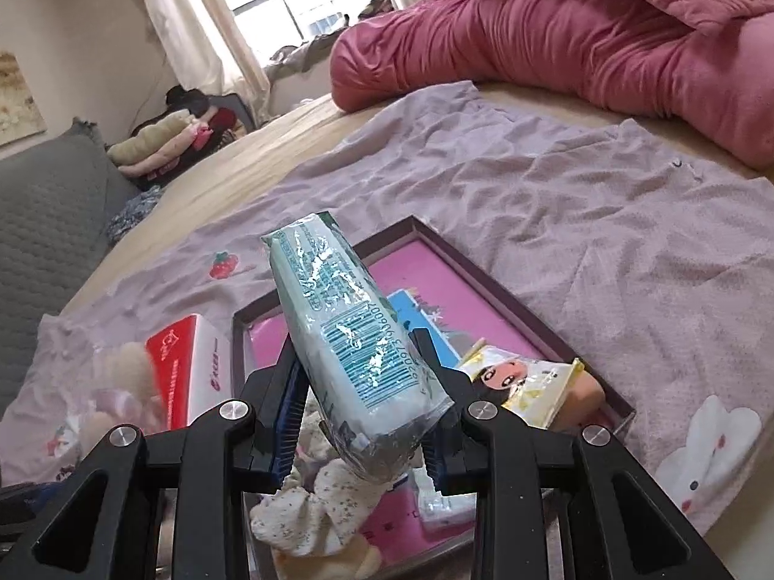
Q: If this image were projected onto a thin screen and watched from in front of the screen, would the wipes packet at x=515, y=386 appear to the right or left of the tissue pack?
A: right
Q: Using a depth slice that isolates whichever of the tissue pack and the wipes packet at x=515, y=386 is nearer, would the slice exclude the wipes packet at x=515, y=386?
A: yes
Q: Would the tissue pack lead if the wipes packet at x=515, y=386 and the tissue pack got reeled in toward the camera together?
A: yes
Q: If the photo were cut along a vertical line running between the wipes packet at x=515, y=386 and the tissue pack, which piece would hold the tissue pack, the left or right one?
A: left
